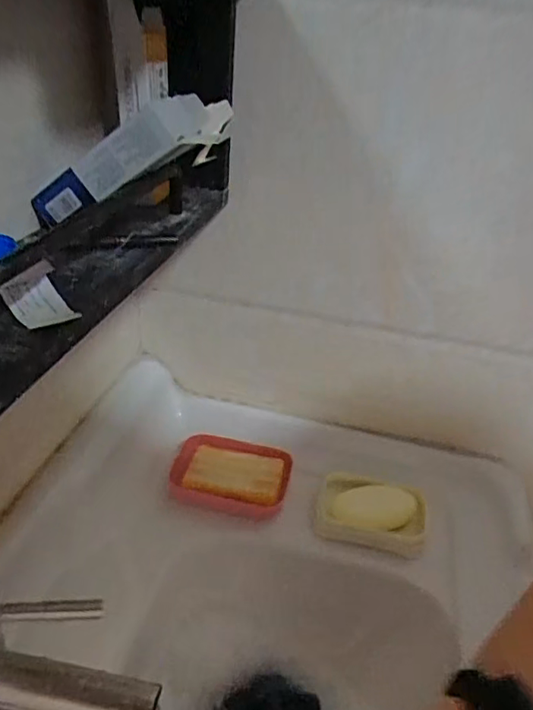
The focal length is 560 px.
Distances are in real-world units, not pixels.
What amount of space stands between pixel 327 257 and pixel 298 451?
238 mm

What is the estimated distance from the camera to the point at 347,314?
625mm

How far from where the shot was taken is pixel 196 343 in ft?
2.257

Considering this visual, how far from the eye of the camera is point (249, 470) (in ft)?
2.082

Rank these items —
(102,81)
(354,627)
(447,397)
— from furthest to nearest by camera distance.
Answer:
(447,397) > (354,627) > (102,81)

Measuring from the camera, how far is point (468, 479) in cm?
65.0

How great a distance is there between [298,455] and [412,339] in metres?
0.194

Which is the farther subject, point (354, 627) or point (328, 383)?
point (328, 383)

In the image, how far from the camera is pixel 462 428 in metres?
0.656

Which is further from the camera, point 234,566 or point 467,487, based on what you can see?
point 467,487

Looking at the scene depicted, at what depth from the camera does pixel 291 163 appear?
505mm

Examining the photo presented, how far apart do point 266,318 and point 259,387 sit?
0.093 metres

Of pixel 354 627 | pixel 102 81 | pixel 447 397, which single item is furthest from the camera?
pixel 447 397

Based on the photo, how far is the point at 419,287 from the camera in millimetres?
582

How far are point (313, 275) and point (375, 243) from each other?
0.081m

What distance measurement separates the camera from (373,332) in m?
0.629

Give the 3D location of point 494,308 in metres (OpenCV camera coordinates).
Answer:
(0.235, -0.048, 0.579)

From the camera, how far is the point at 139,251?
422 millimetres

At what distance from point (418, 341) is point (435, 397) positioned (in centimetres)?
7.4

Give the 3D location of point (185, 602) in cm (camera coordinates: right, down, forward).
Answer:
(-8.2, 25.3, 57.3)

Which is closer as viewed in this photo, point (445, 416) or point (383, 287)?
point (383, 287)

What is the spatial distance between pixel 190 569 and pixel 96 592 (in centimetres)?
9.4

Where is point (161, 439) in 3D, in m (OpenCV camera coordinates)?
(-0.123, 0.099, 0.656)
